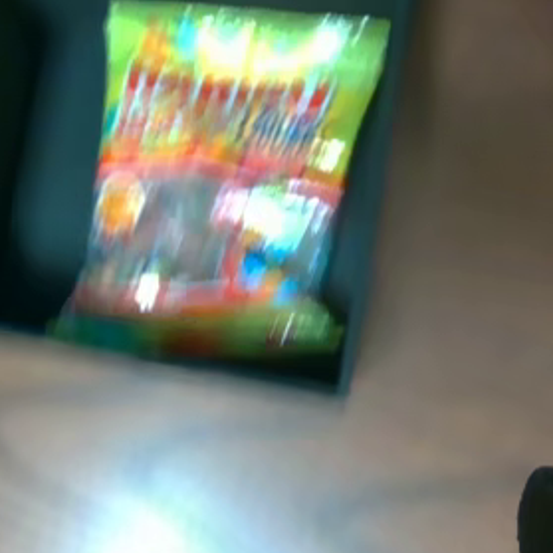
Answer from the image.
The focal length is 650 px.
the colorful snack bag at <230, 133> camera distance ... 318 mm
